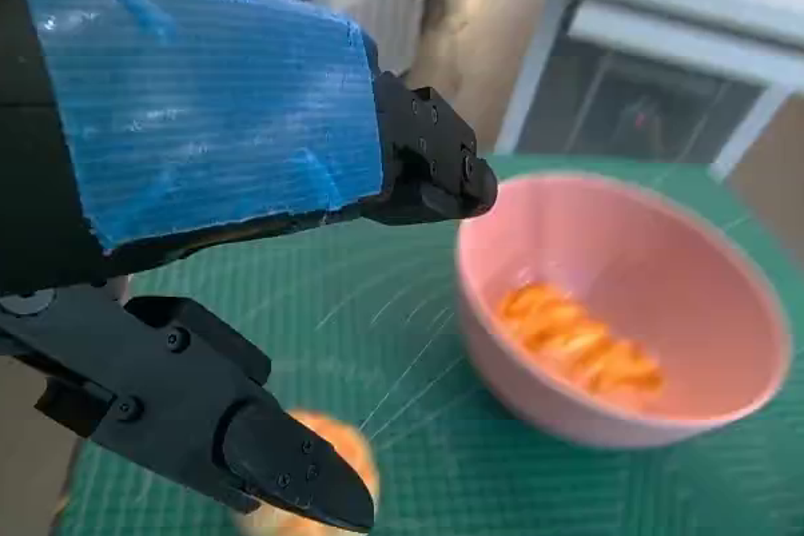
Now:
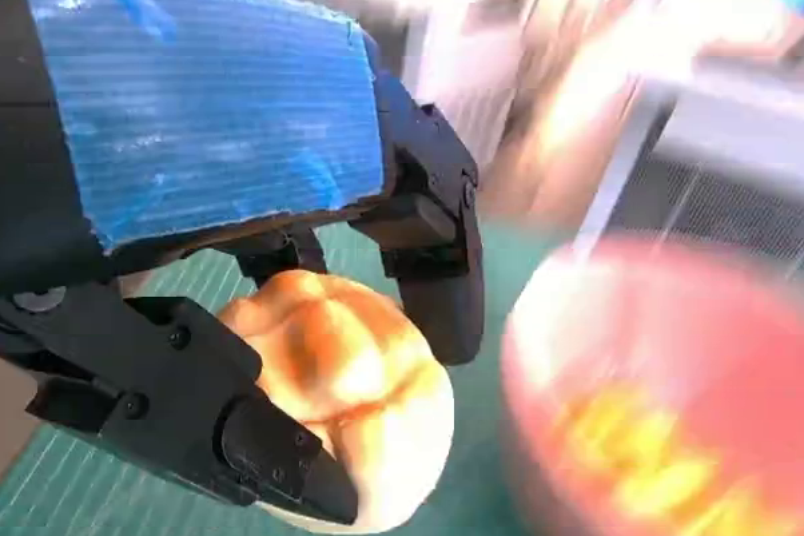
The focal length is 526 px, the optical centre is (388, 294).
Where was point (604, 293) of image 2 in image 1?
[525, 202]
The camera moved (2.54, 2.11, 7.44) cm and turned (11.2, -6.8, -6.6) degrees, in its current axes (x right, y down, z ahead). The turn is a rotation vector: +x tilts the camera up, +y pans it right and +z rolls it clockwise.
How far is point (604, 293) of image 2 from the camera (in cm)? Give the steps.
Match in image 1: (525, 202)
Lens distortion: small
Corrected for the turn = (525, 202) rotated by (-11.2, 6.8, 6.6) degrees = (596, 324)
Disparity in y = 324 - 293 = 31 px
Pixels from centre = 324 - 294 = 30 px
Depth = (focal length * move down - pixels from centre * move ahead) / disparity = (526 * 2.11 - 30 * 7.44) / 31 = (1109.86 - 223.2) / 31 = 886.66 / 31 = 28.6 cm
